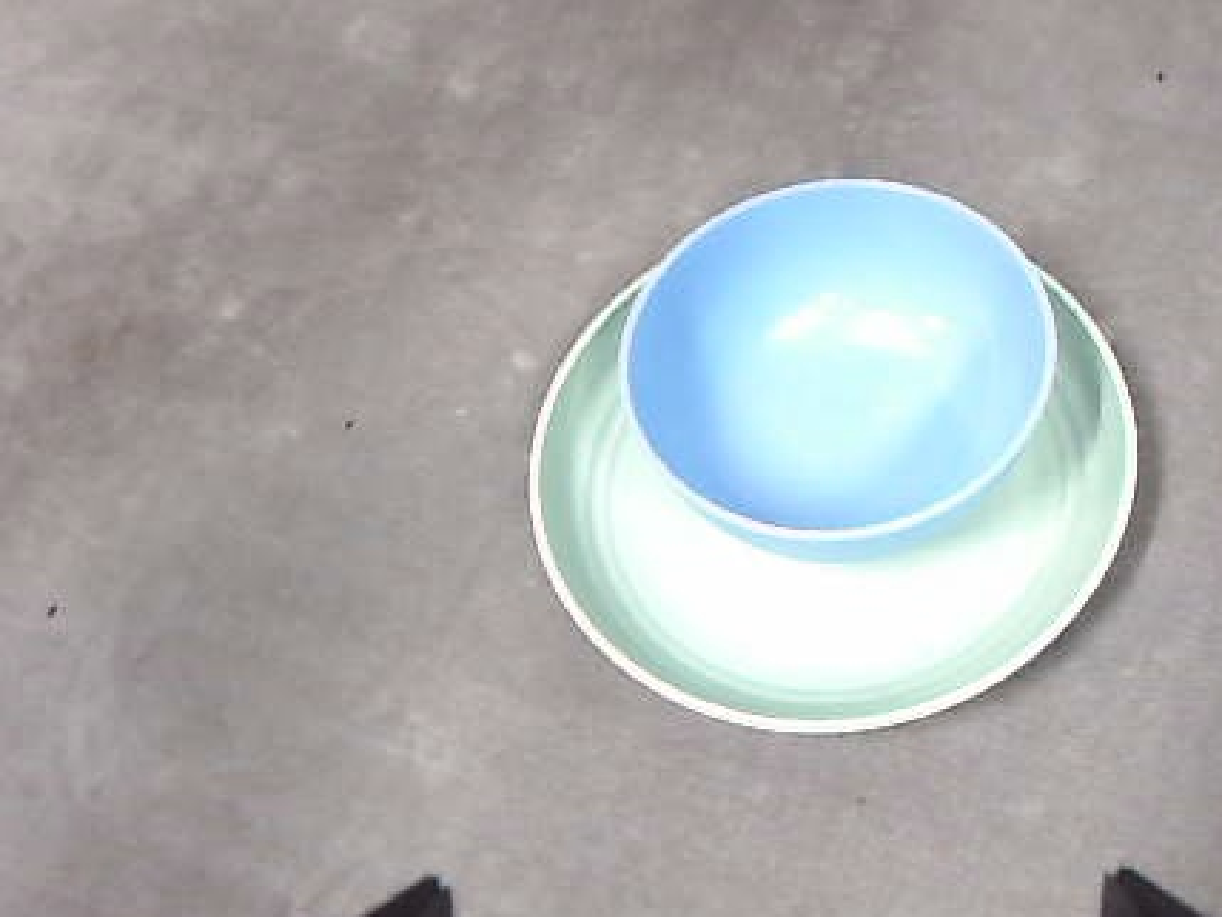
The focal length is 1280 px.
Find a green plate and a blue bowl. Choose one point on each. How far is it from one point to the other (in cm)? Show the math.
Green plate: pixel (747, 633), depth: about 42.5 cm
Blue bowl: pixel (838, 354), depth: about 46.8 cm
Offset in the image plane: about 10.6 cm
Depth offset = 46.8 - 42.5 = 4.3 cm
Total distance = sqrt(offset in the image plane^2 + depth offset^2) = sqrt(10.6^2 + 4.3^2) = 11.4 cm
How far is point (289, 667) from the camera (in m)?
0.442
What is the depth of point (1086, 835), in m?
0.388
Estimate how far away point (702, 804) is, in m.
0.405
